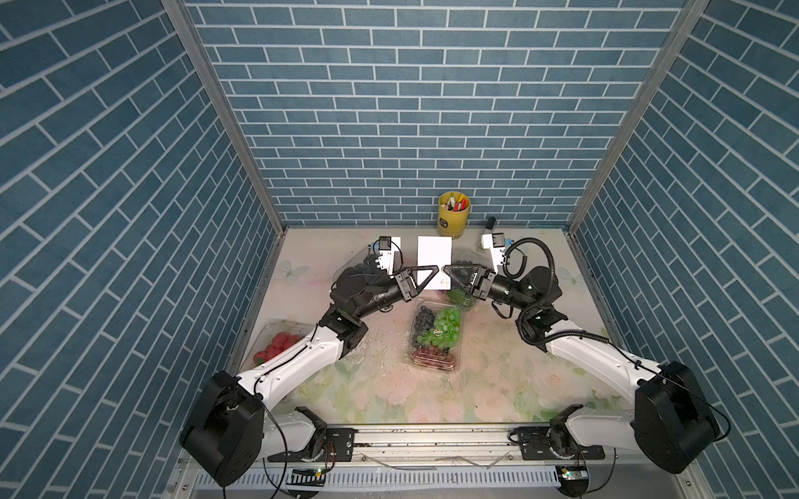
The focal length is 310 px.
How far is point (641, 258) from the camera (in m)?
0.900
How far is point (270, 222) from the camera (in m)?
1.212
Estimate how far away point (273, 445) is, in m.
0.532
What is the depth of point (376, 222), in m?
1.266
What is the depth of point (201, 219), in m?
0.810
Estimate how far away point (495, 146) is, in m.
1.007
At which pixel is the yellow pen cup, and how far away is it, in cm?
(453, 211), 109.9 cm
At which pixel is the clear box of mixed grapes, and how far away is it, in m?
(436, 327), 0.873 m
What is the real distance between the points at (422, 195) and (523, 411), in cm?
77.3
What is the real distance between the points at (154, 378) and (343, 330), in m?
0.444
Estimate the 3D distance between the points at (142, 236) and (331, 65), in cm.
60.8
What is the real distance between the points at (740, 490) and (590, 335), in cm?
51.2
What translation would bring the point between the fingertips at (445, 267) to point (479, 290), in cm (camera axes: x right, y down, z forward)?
6.5, 4.5, -5.1
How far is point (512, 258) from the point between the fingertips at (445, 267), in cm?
14.8
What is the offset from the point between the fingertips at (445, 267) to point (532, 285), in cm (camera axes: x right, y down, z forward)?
15.5, 3.0, -10.5
